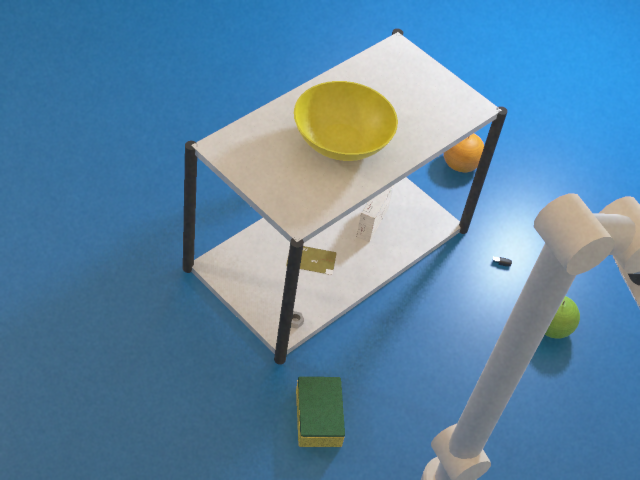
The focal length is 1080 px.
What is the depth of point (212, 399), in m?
1.78
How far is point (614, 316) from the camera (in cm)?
198.8
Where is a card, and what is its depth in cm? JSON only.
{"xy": [317, 260], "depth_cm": 197.7}
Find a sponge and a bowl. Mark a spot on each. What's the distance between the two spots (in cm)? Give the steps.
Sponge: at (320, 412), depth ≈ 174.6 cm
Bowl: at (345, 120), depth ≈ 177.5 cm
Gap across the image ≈ 47.5 cm
Depth gap = 177.5 - 174.6 = 2.9 cm
Distance = √(gap across the image² + depth gap²) = √(47.5² + 2.9²) = 47.6 cm
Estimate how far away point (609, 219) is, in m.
1.28
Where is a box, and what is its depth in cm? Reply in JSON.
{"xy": [373, 214], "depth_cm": 197.1}
